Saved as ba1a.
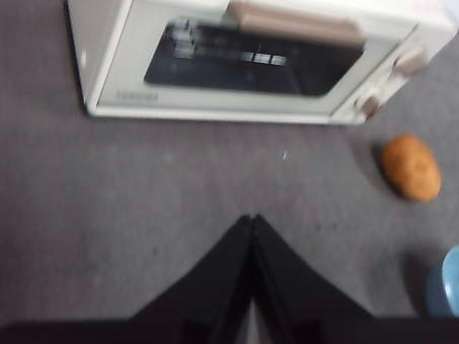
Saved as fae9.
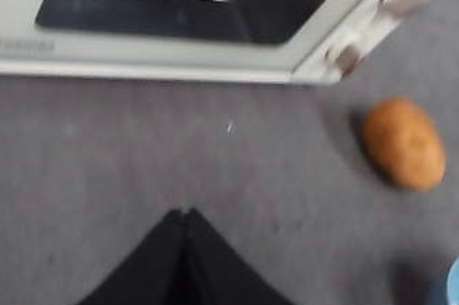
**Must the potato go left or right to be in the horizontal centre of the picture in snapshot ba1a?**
left

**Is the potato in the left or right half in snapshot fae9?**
right

